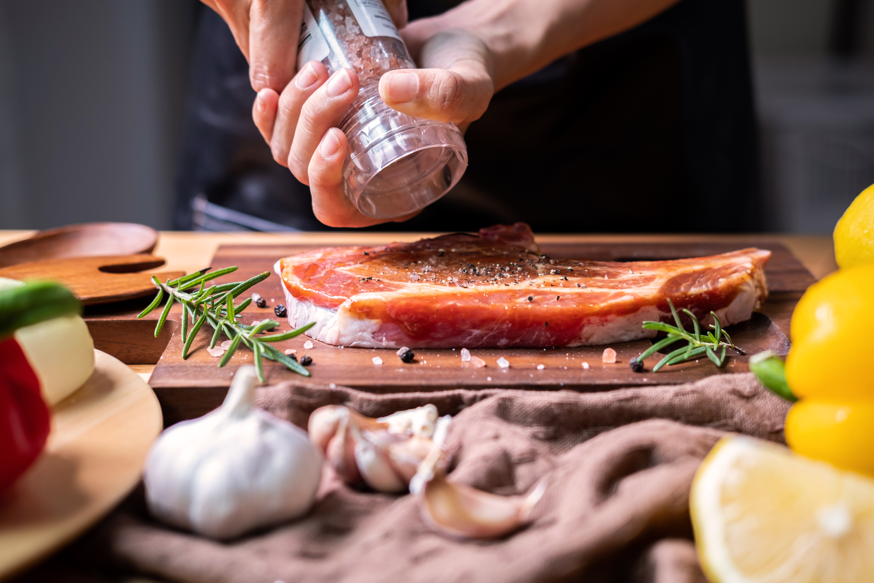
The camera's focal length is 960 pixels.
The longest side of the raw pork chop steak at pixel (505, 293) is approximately 0.204 metres.
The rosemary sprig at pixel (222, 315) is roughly 0.048 metres across.
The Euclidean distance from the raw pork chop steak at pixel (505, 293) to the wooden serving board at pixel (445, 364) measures 0.043 metres.
